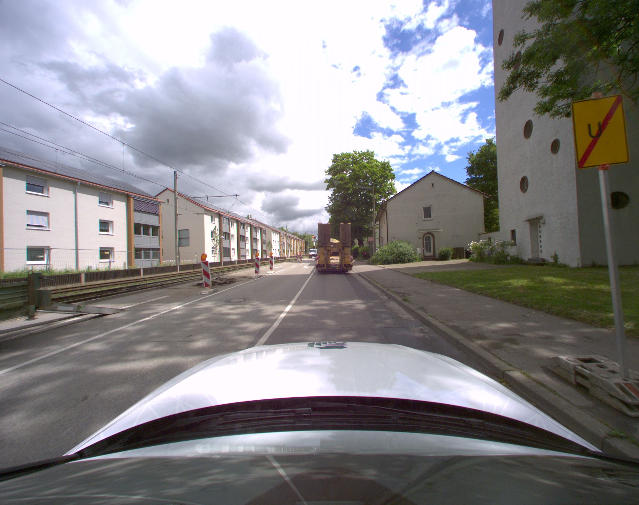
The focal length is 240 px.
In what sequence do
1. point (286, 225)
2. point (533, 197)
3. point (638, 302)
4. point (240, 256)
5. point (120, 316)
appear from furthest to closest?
point (286, 225) > point (240, 256) > point (533, 197) > point (120, 316) > point (638, 302)

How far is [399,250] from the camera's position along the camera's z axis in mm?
22232

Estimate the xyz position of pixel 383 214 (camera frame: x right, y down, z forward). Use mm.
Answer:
(7256, -4344, 28900)

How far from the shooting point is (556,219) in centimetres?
1176

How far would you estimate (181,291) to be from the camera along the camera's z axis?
33.2 feet

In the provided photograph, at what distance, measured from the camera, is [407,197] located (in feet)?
79.2

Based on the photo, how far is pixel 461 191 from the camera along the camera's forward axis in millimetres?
23287

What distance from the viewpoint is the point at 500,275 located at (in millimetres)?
9271

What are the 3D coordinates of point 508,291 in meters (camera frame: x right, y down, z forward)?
(5.02, 1.10, 6.50)

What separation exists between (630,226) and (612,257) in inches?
53.2

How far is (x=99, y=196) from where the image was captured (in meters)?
22.6

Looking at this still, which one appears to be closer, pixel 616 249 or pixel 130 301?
pixel 130 301

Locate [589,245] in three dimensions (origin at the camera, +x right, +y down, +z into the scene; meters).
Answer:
(11.26, -0.22, 10.16)

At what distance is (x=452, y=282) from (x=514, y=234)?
38.6ft

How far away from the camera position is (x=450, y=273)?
11771 mm

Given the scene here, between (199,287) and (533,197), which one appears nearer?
(199,287)

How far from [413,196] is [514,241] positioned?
1030 centimetres

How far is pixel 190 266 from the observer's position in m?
23.6

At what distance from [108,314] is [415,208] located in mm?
23833

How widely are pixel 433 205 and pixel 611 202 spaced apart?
14.1 metres

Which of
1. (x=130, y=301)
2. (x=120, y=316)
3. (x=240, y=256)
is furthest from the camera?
(x=240, y=256)

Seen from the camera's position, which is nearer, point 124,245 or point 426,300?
point 426,300

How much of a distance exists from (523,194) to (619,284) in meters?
11.1
